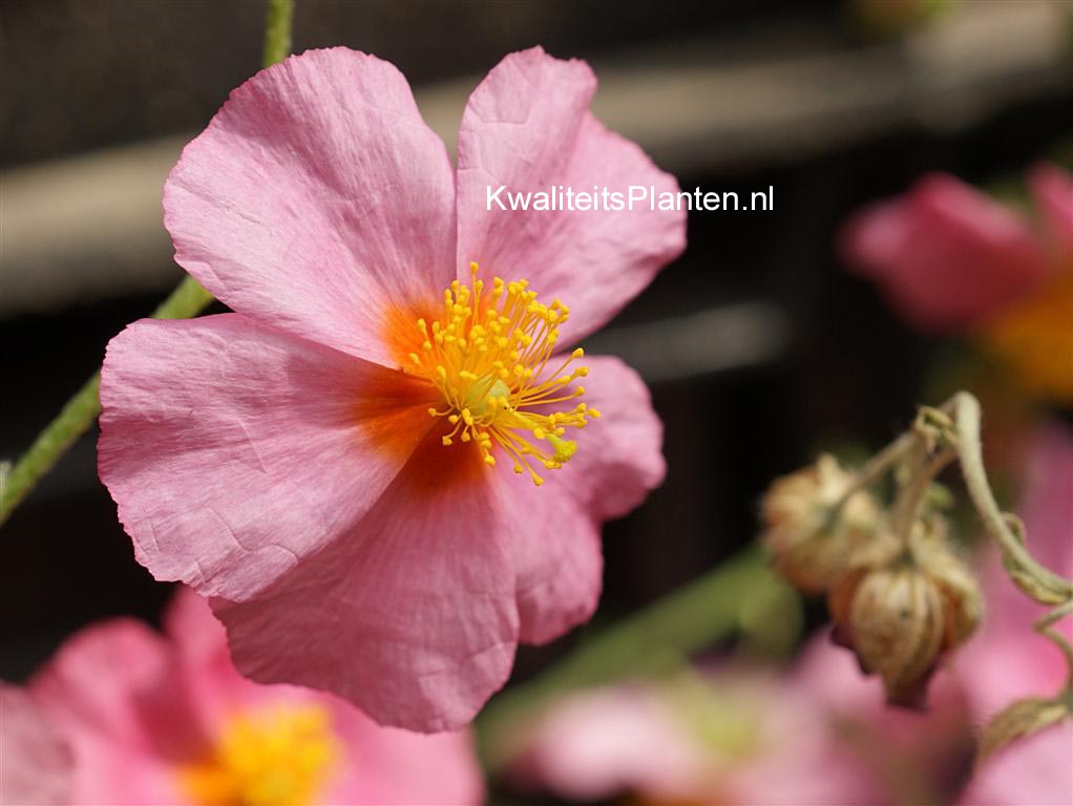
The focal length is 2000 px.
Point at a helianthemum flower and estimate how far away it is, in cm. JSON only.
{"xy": [390, 381], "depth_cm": 9.0}
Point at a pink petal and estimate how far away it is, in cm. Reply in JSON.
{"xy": [244, 446], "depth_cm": 8.2}
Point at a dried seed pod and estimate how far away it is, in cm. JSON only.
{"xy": [906, 610], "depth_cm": 9.4}
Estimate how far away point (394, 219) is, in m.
0.086
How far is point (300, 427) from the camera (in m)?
0.085
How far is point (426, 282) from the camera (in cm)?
8.9
